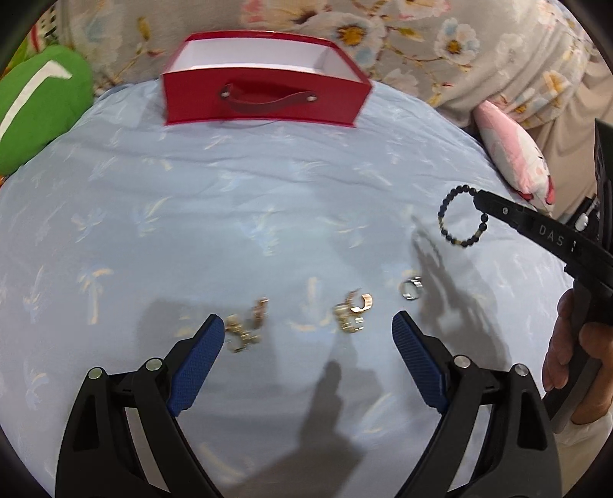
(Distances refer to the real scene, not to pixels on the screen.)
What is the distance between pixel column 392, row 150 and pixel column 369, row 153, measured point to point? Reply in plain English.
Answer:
The vector from pixel column 392, row 150 to pixel column 369, row 153 has a length of 6.5 centimetres.
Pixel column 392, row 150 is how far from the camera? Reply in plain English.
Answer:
Relative to the camera, pixel column 392, row 150 sits at a depth of 35.9 centimetres.
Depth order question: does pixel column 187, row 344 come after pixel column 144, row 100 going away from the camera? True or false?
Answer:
false
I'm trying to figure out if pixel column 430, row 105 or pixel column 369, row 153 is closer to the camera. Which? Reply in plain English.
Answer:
Between pixel column 369, row 153 and pixel column 430, row 105, the nearer to the camera turns out to be pixel column 369, row 153.
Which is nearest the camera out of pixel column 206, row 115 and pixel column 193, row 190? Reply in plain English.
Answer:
Out of pixel column 206, row 115 and pixel column 193, row 190, closest to the camera is pixel column 193, row 190.
